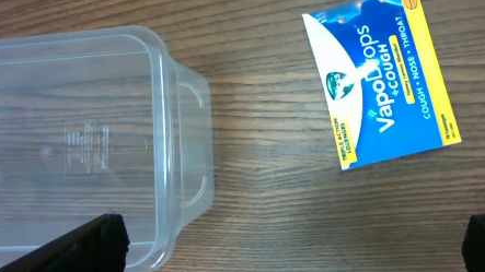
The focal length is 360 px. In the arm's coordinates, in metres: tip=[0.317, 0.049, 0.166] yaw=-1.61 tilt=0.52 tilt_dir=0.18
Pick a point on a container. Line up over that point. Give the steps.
Container: at (78, 142)
Where the gripper would land: (319, 167)
Offset right in the picture ≈ -0.204 m
Offset up in the picture ≈ 0.018 m
Picture right, in the arm's axes = (cos(yaw), sin(yaw)) = (cos(-1.61), sin(-1.61)) = (-0.039, -0.999)
Picture up, in the arm's axes = (-sin(yaw), cos(yaw)) = (0.999, -0.039)
Move = offset right * picture right + offset up * picture up = -0.204 * (-0.039, -0.999) + 0.018 * (0.999, -0.039) = (0.026, 0.203) m
Goal = tip + move = (0.317, 0.049) + (0.026, 0.203) = (0.343, 0.252) m
Distance to move = sqrt(0.026^2 + 0.203^2) = 0.205 m
Lined up before moving (within 0.02 m)? 0.205 >= 0.02, so no
